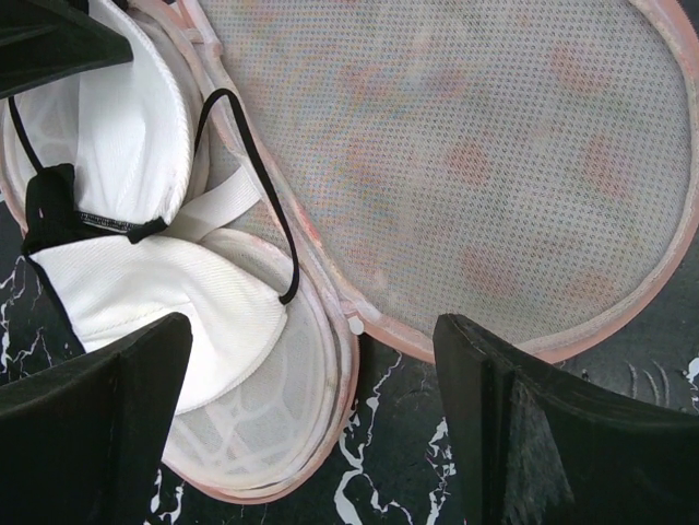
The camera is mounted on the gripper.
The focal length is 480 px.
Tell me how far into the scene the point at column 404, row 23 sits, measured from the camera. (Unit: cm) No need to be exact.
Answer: 24 cm
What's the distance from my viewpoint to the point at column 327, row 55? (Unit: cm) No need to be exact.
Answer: 26 cm
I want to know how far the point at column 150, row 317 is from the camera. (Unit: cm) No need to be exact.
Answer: 27 cm
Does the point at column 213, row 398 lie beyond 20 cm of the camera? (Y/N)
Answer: Y
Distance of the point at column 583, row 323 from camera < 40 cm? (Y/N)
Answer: Y
